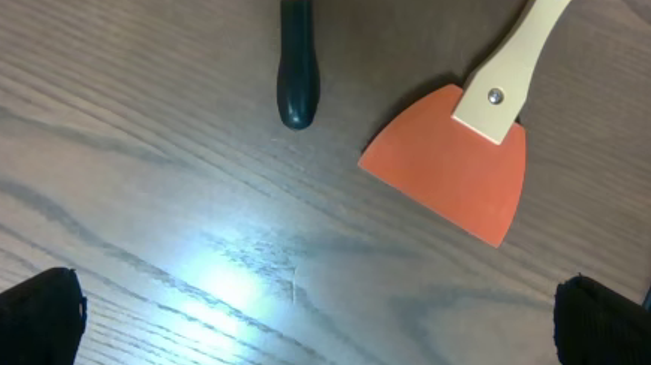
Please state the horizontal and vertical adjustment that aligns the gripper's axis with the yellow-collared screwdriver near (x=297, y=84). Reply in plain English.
The sideways and vertical offset from the gripper's axis to the yellow-collared screwdriver near (x=297, y=84) is 1.4 cm to the left and 2.7 cm down.
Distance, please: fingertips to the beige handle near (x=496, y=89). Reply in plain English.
Distance from the fingertips to the beige handle near (x=496, y=89): 22.3 cm.
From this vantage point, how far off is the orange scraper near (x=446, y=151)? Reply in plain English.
The distance between the lens and the orange scraper near (x=446, y=151) is 28.5 cm.
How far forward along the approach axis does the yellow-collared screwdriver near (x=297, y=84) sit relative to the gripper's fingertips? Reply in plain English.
Measured along the approach axis, the fingertips are short of the yellow-collared screwdriver near (x=297, y=84) by 18.9 cm.
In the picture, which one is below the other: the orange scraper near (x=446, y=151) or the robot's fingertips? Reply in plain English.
The robot's fingertips appear below the orange scraper near (x=446, y=151) in the picture.
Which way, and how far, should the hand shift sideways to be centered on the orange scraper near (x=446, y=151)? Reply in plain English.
The left/right displacement of the orange scraper near (x=446, y=151) relative to the tool tip is 7.3 cm to the right.
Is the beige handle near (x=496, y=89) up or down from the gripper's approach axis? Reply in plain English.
To aim directly at the beige handle near (x=496, y=89), the end effector must shift, in its own frame, down.
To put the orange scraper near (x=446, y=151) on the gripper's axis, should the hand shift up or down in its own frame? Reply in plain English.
To aim directly at the orange scraper near (x=446, y=151), the end effector must shift, in its own frame, down.
